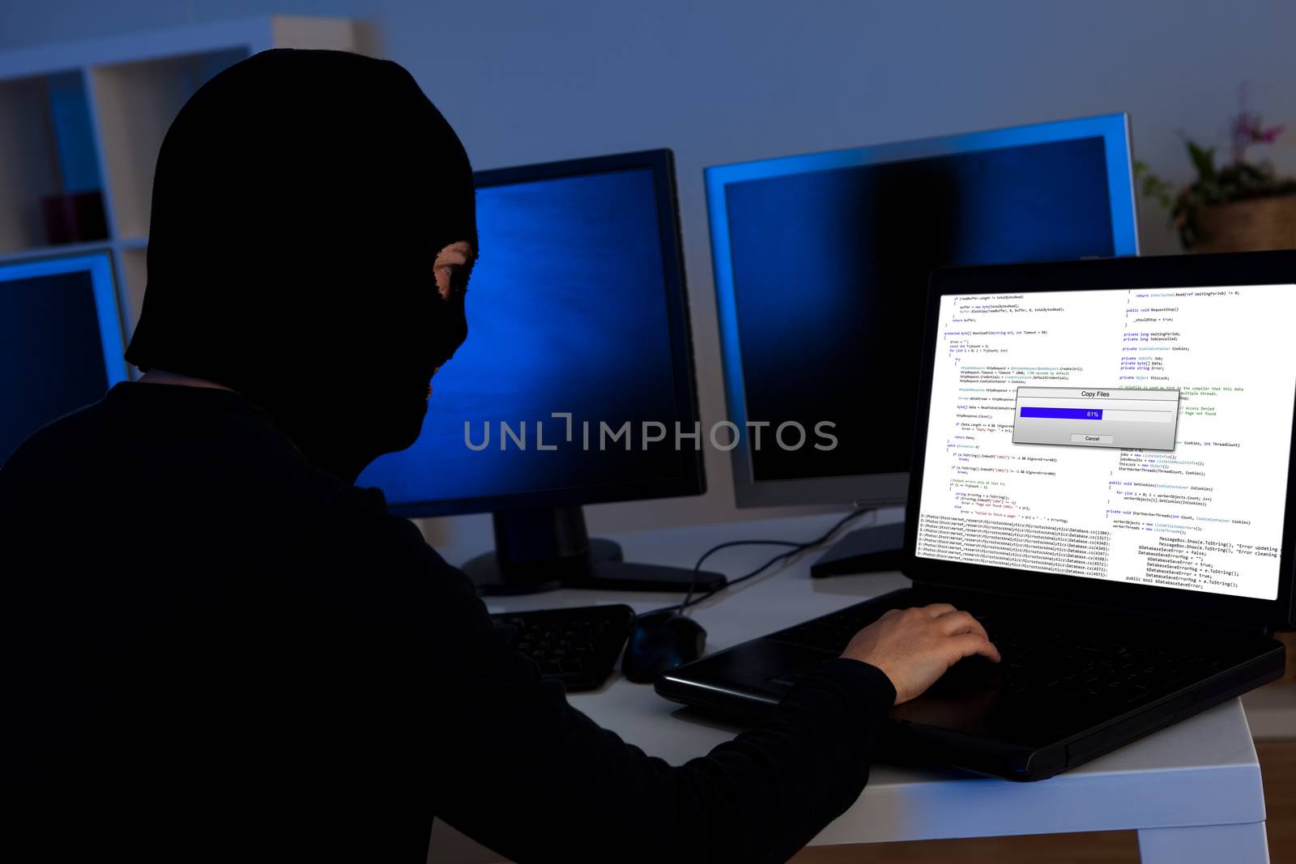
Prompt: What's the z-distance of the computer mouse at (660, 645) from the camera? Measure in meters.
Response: about 1.58 meters

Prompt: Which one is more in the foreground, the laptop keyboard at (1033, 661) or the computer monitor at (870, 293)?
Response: the laptop keyboard

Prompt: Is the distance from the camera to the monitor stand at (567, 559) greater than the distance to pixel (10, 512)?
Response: yes

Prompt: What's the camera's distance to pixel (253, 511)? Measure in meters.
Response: about 1.21 meters

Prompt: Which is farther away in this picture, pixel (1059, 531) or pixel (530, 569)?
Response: pixel (530, 569)

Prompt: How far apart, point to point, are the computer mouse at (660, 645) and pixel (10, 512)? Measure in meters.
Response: about 0.56 meters

